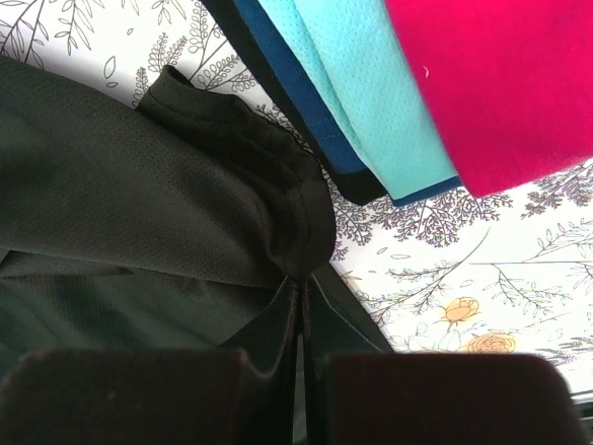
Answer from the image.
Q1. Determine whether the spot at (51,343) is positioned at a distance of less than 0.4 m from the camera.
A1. yes

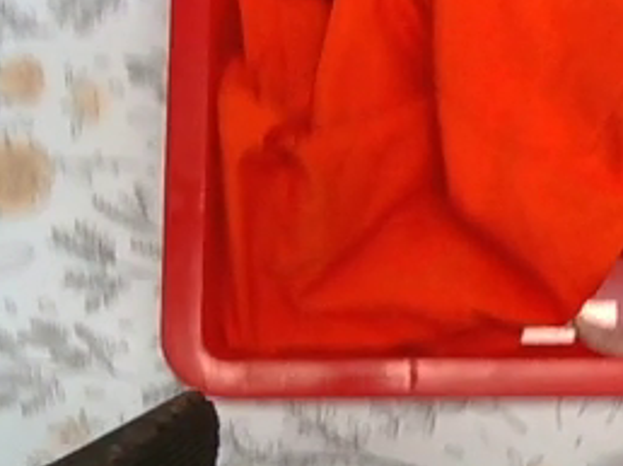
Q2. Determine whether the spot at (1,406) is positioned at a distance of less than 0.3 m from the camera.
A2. no

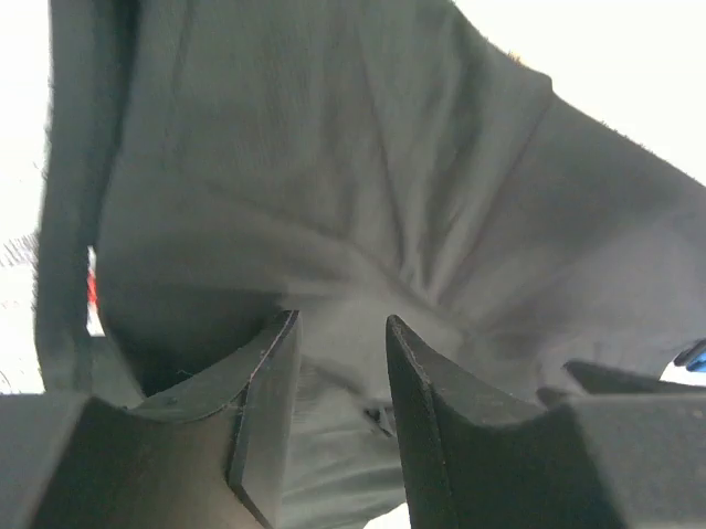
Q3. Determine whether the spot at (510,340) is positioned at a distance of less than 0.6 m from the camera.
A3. yes

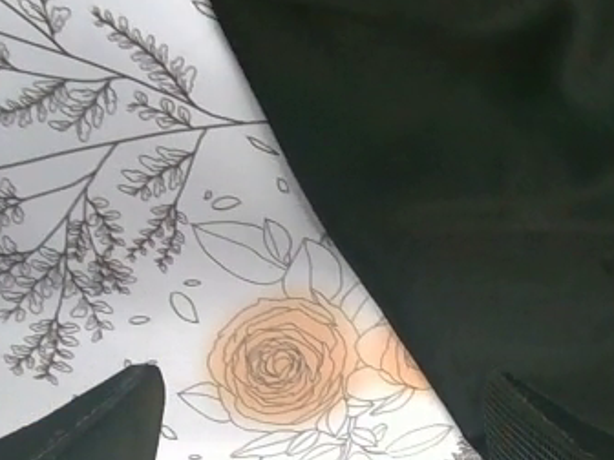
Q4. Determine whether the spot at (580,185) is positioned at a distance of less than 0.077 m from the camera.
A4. no

